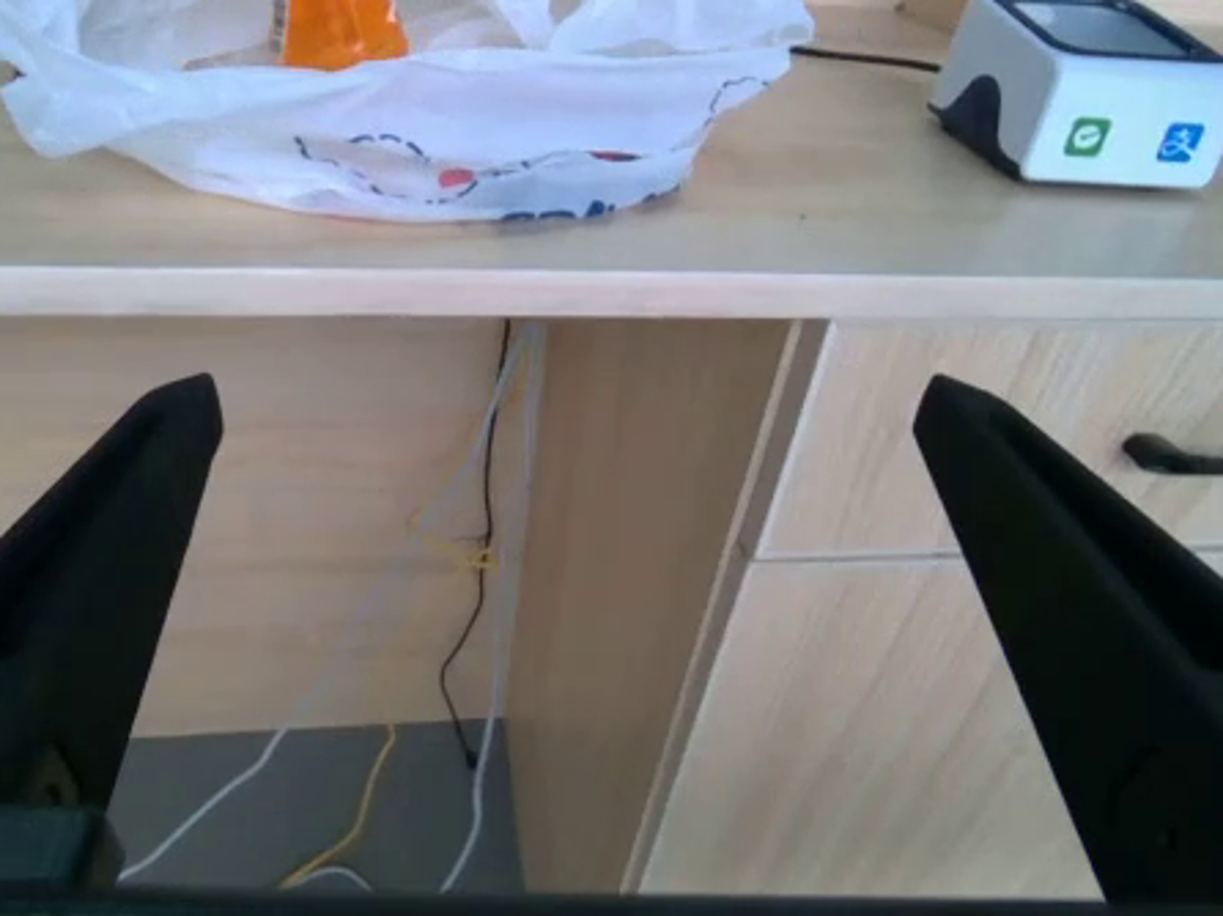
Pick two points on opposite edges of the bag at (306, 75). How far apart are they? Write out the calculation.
Actual size ≈ 30.7 cm
Endpoints: (15, 75), (782, 75)
Size in the image = 782 − 15 = 767 px
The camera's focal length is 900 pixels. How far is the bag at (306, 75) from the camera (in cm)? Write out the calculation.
Depth = focal length × actual size / size in the image = 900 × 30.7 / 767 = 36.0 cm
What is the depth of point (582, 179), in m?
0.352
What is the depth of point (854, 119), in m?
0.489
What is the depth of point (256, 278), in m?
0.309
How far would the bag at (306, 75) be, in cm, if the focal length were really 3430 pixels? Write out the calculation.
Depth = focal length × actual size / size in the image = 3430 × 30.7 / 767 = 137.3 cm
